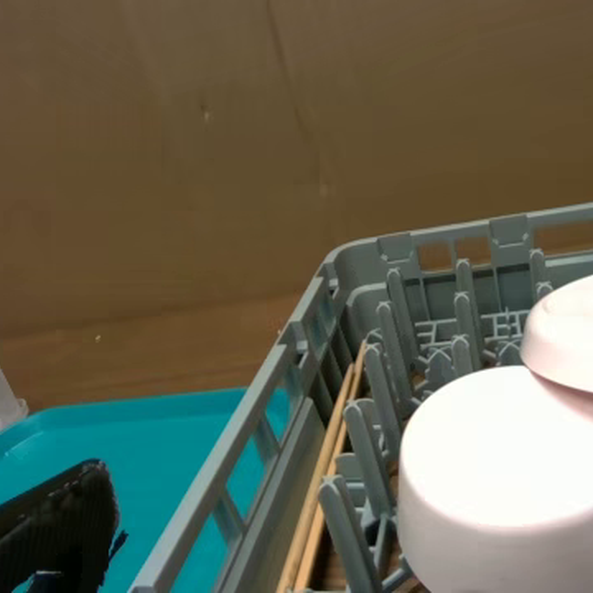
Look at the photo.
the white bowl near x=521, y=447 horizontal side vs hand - right
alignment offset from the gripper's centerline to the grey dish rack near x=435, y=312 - right 2 inches / down 6 inches
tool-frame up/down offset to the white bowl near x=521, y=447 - down 3 inches
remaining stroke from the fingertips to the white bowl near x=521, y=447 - 4 inches
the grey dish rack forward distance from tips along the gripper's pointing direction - 14 inches
